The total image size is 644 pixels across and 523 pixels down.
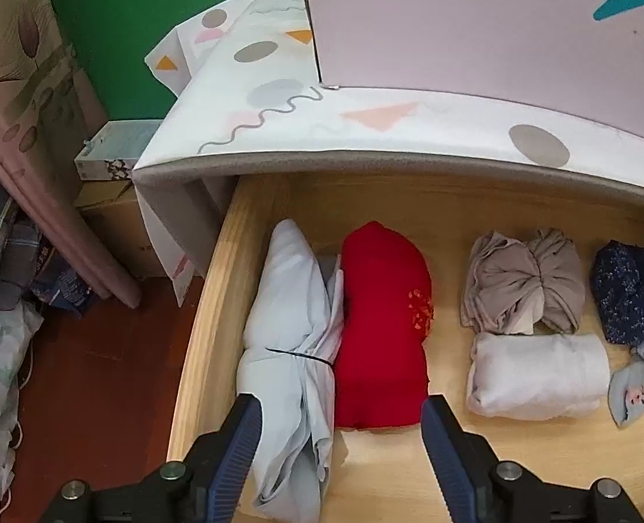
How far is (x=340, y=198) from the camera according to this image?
1.013 feet

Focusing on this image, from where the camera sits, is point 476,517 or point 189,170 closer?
point 476,517

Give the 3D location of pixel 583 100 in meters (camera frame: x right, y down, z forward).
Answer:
(0.137, -0.092, 0.139)

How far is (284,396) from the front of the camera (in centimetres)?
18.0

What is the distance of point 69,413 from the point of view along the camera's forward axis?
1.799 ft

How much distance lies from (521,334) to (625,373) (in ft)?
0.38

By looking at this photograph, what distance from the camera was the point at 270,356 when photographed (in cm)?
19.5

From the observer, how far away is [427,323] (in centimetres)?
21.1

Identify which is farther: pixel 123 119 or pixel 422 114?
pixel 123 119

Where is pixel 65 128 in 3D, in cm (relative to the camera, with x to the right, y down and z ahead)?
(-41.0, -22.6, 43.6)

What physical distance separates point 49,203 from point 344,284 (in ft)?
1.37

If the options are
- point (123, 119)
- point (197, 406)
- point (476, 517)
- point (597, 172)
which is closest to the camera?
point (476, 517)

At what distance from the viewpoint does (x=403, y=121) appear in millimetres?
151

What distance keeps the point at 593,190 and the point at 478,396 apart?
0.12 meters

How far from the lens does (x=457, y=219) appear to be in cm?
28.9

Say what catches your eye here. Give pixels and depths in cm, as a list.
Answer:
- red folded garment [382,321]: 20.2 cm

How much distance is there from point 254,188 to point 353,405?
6.03 inches

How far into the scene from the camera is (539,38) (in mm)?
124
